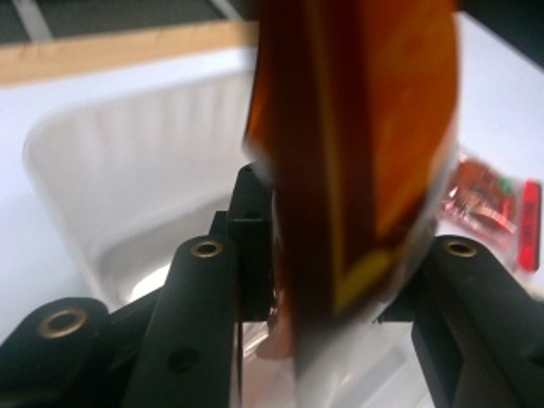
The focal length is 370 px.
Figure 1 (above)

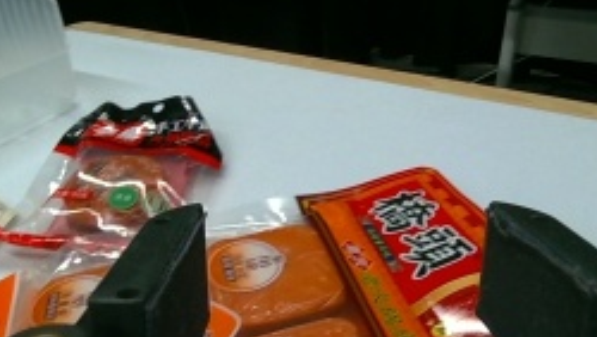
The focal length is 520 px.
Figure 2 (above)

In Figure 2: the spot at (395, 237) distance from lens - 10.6 inches
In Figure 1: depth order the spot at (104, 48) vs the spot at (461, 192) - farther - the spot at (104, 48)
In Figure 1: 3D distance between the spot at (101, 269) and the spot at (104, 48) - 9.0 inches
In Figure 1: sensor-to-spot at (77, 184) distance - 6.6 inches
